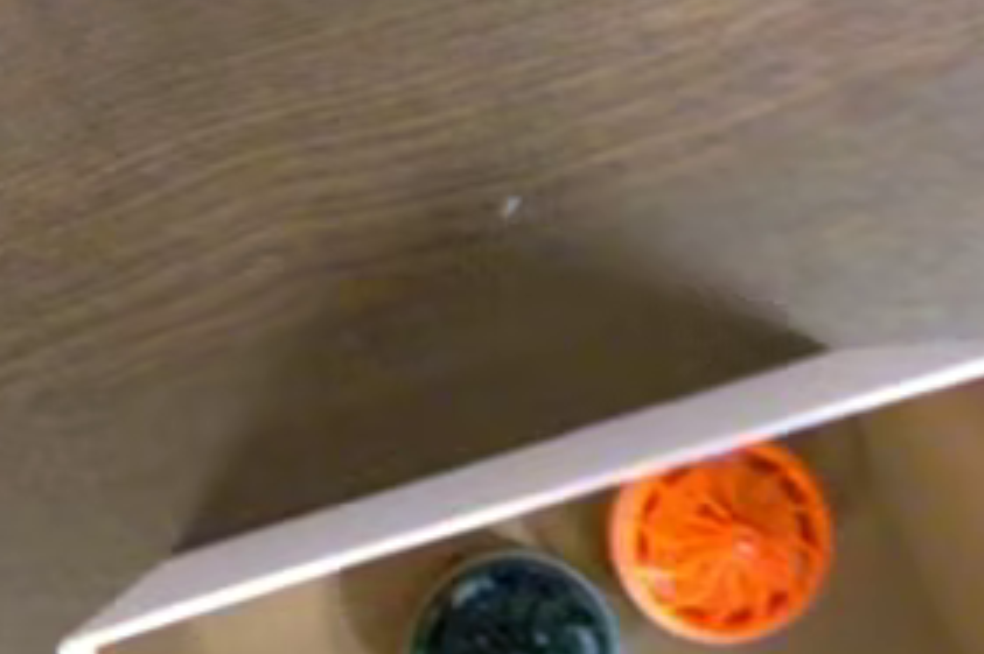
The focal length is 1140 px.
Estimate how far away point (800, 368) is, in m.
0.276
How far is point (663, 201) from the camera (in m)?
0.294
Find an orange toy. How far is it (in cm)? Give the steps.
Location: (726, 519)
Edges: (619, 582), (827, 519)
Span in pixels = sqrt((827 - 619)^2 + (582 - 519)^2) = 217 px
Actual span ≈ 5.1 cm
Distance = focal length * actual span / span in pixels = 1140 * 5.1 / 217 = 26.8 cm
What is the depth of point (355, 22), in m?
0.296
